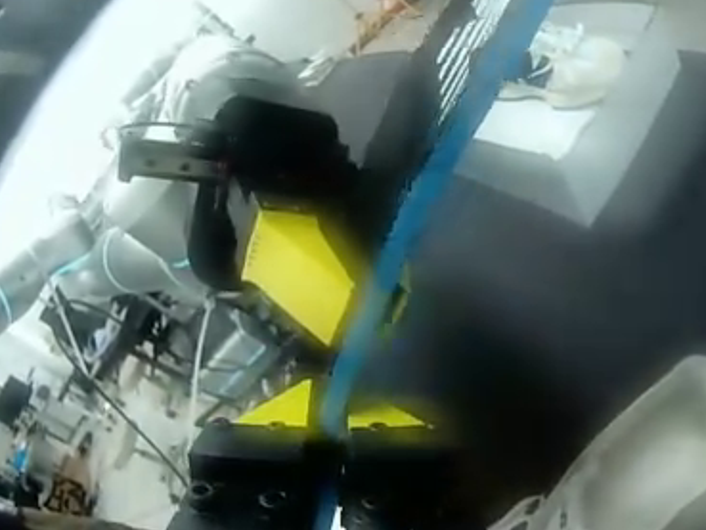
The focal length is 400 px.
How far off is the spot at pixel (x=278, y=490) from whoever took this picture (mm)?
about 70 mm

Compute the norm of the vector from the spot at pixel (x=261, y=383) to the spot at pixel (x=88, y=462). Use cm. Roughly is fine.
about 327 cm

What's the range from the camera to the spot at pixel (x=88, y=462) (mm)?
about 3418 mm

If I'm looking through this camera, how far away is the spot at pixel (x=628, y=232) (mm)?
about 336 mm

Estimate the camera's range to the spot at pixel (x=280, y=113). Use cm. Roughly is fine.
about 18 cm

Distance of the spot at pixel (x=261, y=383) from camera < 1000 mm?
no

